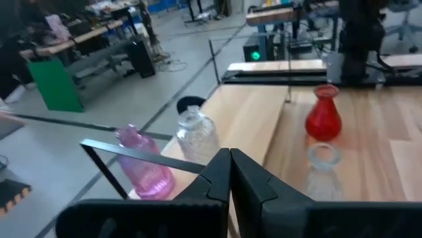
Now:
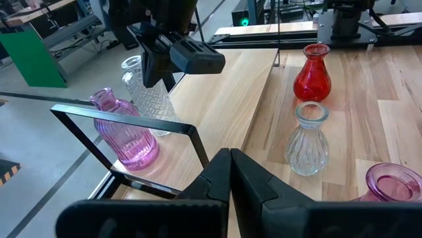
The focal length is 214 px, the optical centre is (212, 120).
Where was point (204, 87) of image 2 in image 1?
[218, 122]
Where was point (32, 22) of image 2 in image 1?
[59, 52]
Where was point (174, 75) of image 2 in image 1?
[189, 108]
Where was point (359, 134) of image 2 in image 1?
[372, 175]
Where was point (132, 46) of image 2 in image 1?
[148, 75]
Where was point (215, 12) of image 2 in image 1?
[227, 44]
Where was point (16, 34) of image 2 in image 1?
[44, 63]
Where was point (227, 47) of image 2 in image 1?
[239, 82]
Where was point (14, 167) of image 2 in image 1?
[25, 189]
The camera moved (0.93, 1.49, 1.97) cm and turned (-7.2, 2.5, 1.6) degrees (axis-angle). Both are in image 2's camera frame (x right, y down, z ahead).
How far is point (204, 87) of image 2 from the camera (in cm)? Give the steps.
Same point in image 1: (218, 122)
Lens distortion: small
Without the rotation = (218, 122) rotated by (7.2, -2.5, -1.6) degrees = (208, 95)
Shift in y = 95 − 87 = 8 px, too small to triangulate
Depth ≈ 46.2 cm
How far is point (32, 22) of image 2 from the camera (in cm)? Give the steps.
Same point in image 1: (59, 52)
Lens distortion: small
Without the rotation = (59, 52) rotated by (7.2, -2.5, -1.6) degrees = (34, 23)
Shift in x = 34 − 32 = 2 px, too small to triangulate
Depth ≈ 258.6 cm
